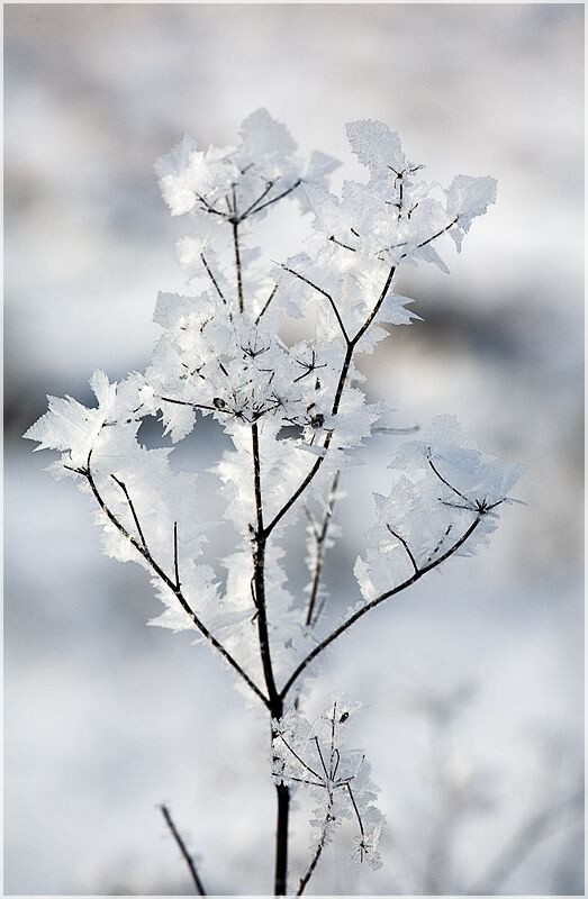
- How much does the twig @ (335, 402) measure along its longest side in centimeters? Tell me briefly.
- Looks like 8.4 cm.
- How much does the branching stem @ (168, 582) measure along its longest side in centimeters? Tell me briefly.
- Looks like 8.6 cm.
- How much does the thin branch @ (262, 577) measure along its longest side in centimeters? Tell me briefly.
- Looks like 8.6 cm.
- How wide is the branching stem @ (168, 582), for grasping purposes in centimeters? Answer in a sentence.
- That'd be about 0.2 cm.
